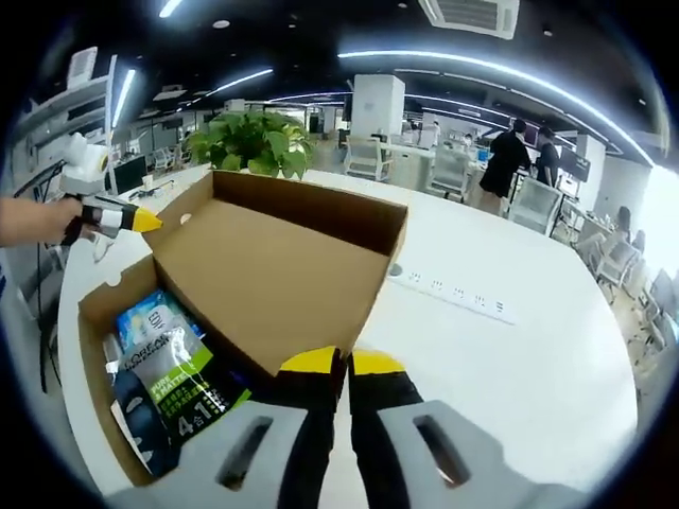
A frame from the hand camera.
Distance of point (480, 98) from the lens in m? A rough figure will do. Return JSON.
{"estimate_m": 3.9}

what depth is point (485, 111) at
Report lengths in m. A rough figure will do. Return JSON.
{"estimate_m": 4.3}

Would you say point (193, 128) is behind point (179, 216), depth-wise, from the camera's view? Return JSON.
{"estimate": true}

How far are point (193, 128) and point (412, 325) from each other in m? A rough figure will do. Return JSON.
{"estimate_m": 7.3}

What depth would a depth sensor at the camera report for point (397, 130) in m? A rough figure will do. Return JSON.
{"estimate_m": 4.9}

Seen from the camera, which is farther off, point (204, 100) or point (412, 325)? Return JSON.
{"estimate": "point (204, 100)"}

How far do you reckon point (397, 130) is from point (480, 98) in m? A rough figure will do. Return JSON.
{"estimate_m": 2.6}

